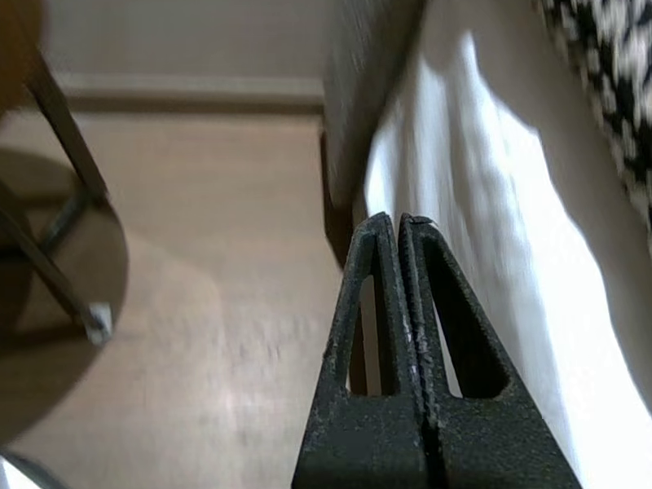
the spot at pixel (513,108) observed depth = 25.7 cm.
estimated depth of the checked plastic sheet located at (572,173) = No checked plastic sheet in view.
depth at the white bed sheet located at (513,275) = 25.1 cm.
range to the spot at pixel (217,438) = 70.1 cm.
